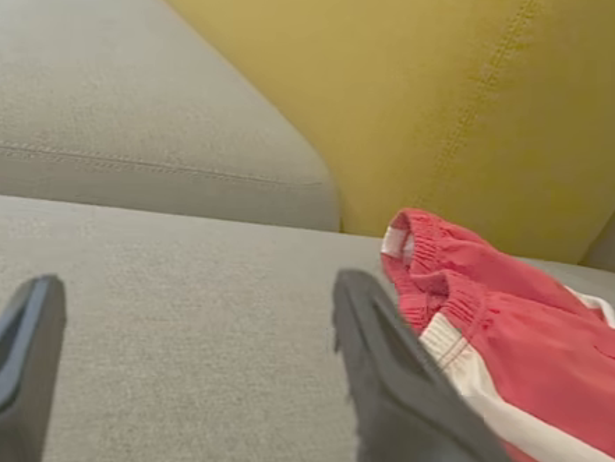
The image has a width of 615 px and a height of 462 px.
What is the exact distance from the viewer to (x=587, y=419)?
313 mm

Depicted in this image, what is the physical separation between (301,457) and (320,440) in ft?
0.049

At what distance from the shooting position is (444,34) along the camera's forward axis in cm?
70.0

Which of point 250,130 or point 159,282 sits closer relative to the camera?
point 159,282

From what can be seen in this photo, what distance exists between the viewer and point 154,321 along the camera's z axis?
315mm

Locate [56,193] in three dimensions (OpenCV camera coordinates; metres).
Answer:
(-0.210, -0.032, 0.547)

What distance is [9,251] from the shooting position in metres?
0.326

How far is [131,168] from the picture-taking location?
58.5 centimetres

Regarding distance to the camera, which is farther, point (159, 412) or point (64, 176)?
point (64, 176)

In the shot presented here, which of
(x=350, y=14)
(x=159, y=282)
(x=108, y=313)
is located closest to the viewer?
(x=108, y=313)

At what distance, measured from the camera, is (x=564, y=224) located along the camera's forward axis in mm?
823

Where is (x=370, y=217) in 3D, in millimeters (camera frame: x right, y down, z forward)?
(67, -16, 768)

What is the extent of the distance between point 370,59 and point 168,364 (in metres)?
0.568

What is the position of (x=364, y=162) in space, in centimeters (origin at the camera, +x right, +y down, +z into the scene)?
(6.1, -7.6, 77.4)

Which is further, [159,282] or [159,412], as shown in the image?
[159,282]

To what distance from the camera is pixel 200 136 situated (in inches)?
25.47

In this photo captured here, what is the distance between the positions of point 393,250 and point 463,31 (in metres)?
0.305

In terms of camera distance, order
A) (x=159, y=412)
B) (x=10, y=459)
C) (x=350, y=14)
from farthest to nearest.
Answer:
(x=350, y=14) → (x=159, y=412) → (x=10, y=459)

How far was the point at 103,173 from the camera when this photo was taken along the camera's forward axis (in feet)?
1.868

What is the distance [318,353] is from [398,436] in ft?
0.860

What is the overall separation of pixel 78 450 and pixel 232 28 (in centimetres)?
91.3

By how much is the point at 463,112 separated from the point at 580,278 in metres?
0.187

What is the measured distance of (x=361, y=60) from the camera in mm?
796
